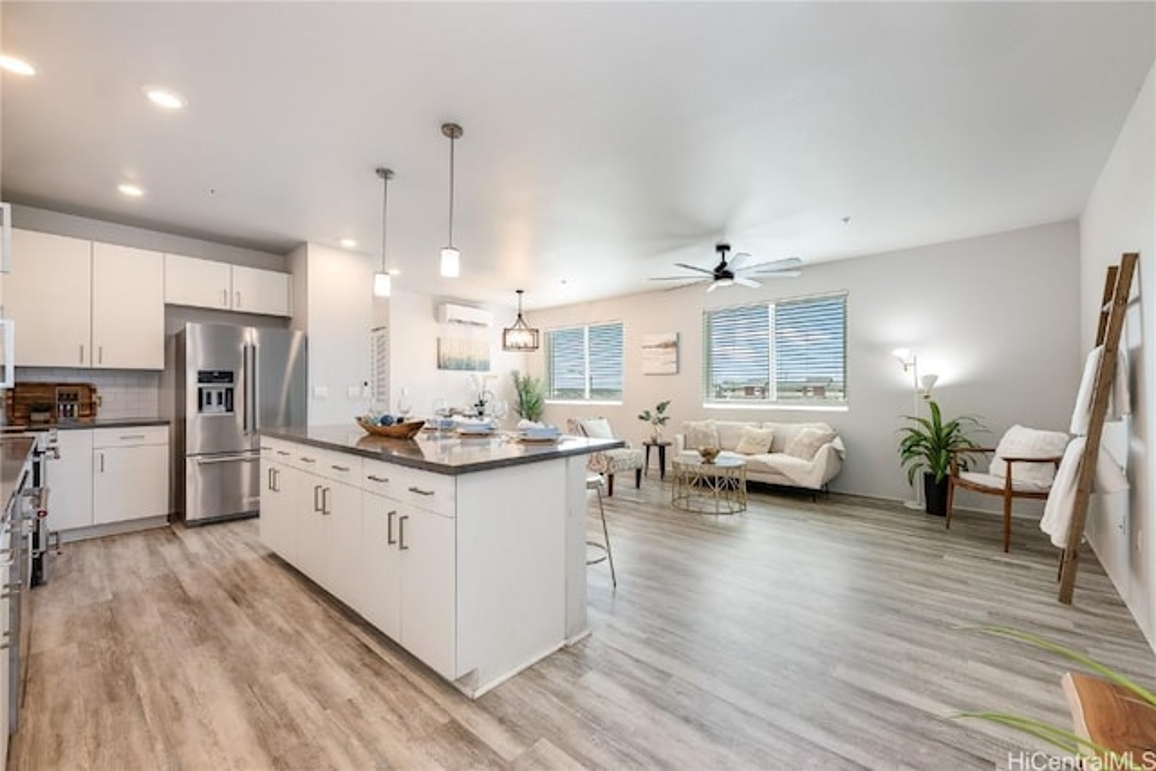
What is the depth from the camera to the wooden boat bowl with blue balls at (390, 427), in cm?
286.6
